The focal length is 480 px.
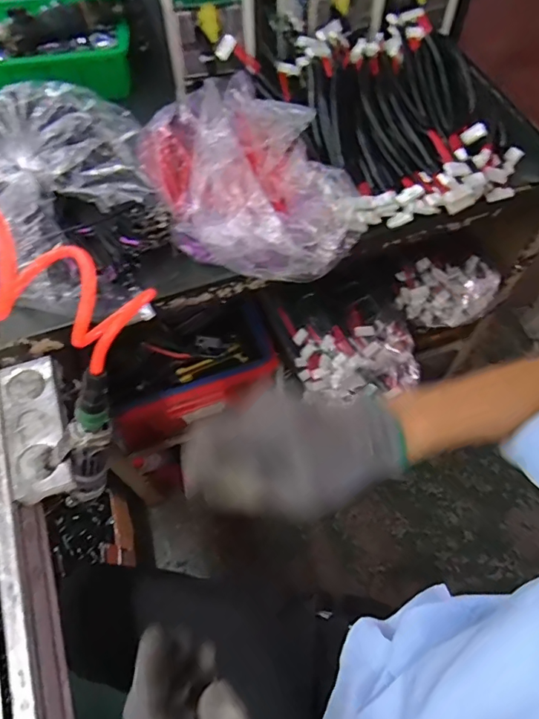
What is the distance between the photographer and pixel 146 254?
560 millimetres

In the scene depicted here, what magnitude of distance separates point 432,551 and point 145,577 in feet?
2.564

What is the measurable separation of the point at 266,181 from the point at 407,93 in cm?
21.4

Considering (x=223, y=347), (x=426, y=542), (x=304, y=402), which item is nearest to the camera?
(x=304, y=402)

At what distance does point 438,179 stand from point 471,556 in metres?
0.916

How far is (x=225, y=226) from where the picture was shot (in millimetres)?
520

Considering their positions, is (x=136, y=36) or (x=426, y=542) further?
(x=426, y=542)

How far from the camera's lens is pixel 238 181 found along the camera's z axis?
1.760ft

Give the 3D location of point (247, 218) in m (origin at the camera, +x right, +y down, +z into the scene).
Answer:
(-0.023, -0.148, 0.507)

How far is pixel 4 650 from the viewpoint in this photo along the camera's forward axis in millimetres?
392

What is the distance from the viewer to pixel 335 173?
1.810ft

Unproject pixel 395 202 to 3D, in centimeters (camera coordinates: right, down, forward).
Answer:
(14.9, -18.6, 56.8)

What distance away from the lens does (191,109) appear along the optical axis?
24.45 inches

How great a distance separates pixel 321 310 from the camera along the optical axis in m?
0.754

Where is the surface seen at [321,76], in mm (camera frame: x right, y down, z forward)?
(68, -366, 623)

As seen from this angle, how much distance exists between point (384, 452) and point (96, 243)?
41.6 cm

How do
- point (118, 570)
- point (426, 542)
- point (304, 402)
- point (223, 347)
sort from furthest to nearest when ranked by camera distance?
point (426, 542), point (223, 347), point (118, 570), point (304, 402)

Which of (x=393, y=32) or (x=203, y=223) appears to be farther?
(x=393, y=32)

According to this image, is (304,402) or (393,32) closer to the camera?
(304,402)

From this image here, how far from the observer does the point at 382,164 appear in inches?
23.16

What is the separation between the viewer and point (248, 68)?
0.655 meters

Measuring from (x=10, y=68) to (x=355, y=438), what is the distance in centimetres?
67.0

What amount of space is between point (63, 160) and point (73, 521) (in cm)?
79.2
